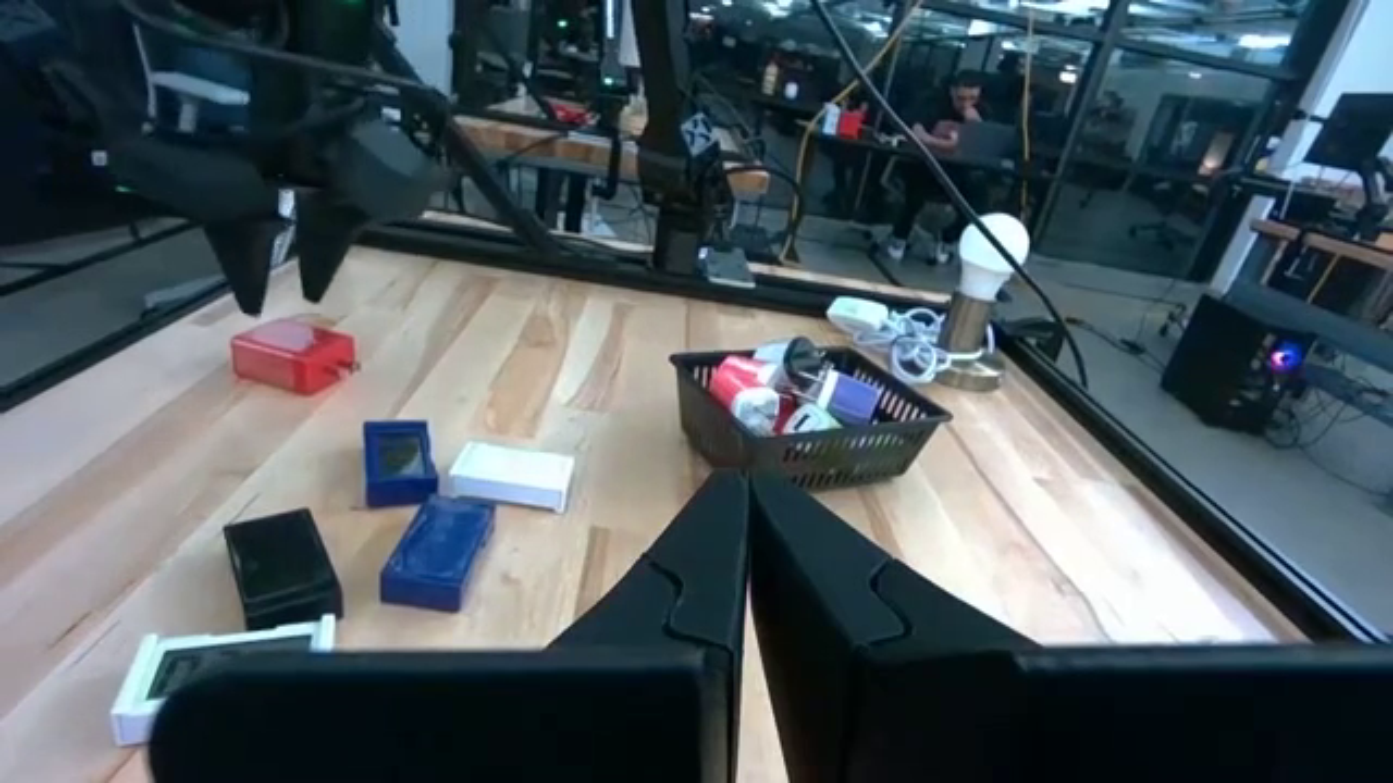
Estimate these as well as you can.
<question>How wide must the gripper open to fit around the blue block @ (x=427, y=566) (centimetres)?</question>
<answer>about 3.5 centimetres</answer>
<question>For this image, determine the depth of the blue block @ (x=427, y=566). Give it in centimetres.</question>
<answer>about 30.6 centimetres</answer>
